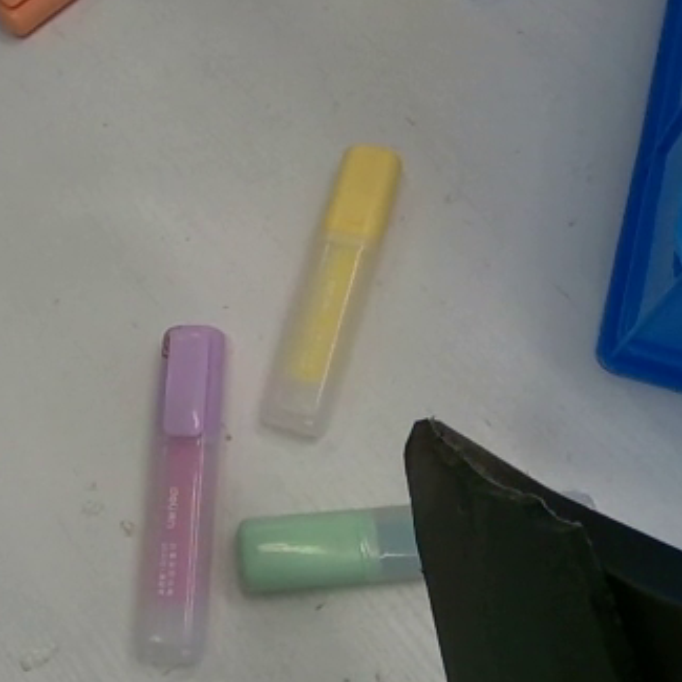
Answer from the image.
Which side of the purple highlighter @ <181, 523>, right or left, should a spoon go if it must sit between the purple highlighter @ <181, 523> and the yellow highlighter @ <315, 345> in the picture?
right
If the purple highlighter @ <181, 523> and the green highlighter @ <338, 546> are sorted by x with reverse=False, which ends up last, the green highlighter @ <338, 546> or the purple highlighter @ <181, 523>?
the green highlighter
